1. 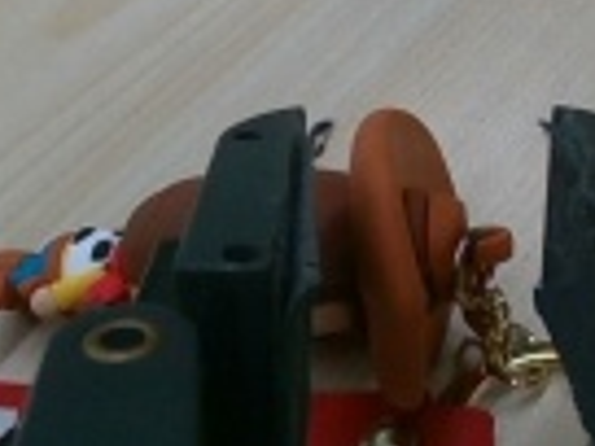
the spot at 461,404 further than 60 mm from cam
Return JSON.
{"estimate": true}

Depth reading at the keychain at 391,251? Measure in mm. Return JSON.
{"estimate_mm": 88}

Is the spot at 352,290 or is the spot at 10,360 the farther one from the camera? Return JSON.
{"estimate": "spot at 10,360"}

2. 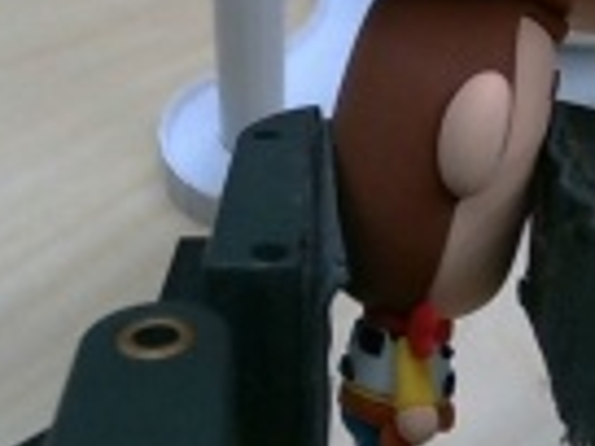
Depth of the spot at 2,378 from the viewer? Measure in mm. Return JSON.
{"estimate_mm": 262}

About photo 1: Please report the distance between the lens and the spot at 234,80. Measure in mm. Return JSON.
{"estimate_mm": 164}

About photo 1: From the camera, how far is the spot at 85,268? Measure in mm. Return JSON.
{"estimate_mm": 118}

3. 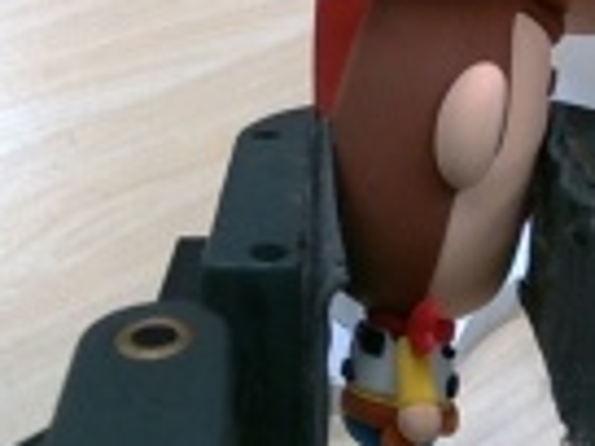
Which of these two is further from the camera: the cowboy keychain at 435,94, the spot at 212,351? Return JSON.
{"estimate": "cowboy keychain at 435,94"}

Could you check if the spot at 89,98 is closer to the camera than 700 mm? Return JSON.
{"estimate": true}

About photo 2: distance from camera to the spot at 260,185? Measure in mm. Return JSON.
{"estimate_mm": 89}

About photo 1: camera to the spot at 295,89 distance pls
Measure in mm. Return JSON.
{"estimate_mm": 162}

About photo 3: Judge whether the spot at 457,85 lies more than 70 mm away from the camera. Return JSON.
{"estimate": true}

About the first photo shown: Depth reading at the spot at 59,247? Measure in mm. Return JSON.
{"estimate_mm": 132}

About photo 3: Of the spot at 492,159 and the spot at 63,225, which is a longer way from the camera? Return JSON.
{"estimate": "spot at 63,225"}

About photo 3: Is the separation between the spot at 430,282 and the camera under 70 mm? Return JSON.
{"estimate": false}

